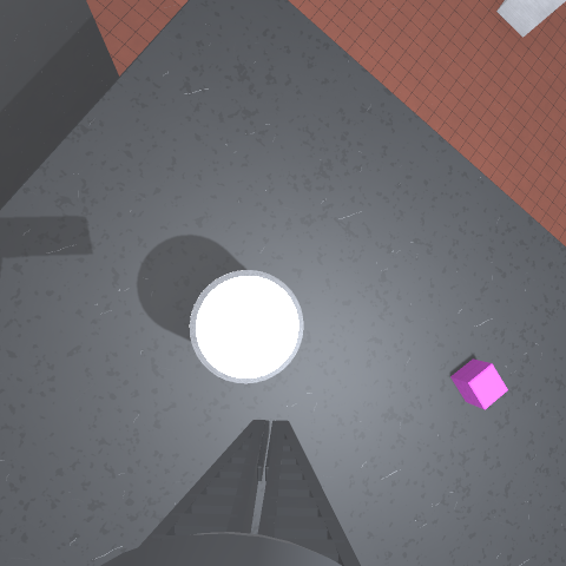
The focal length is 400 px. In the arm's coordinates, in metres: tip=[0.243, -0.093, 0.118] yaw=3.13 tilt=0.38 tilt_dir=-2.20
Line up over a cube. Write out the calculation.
Cube: at (479, 383)
Spot straight below the gripper: (242, 359)
Gap right in the image: about 0.230 m
Gap up in the image: about -0.038 m
Image right, in the arm's axes = (cos(yaw), sin(yaw)) = (cos(3.13), sin(3.13)) = (-1.000, 0.012)
Image up, in the arm's axes = (-sin(yaw), cos(yaw)) = (-0.012, -1.000)
Move = gap right * image right + gap up * image up = 0.230 * (-1.000, 0.012) + (-0.038) * (-0.012, -1.000) = (-0.230, 0.041) m
Target = tip + move = (0.243, -0.093) + (-0.230, 0.041) = (0.013, -0.052) m
Distance to move = sqrt((-0.230)^2 + 0.041^2) = 0.234 m
Lined up already (within 0.02 m)? 0.234 >= 0.02, so no
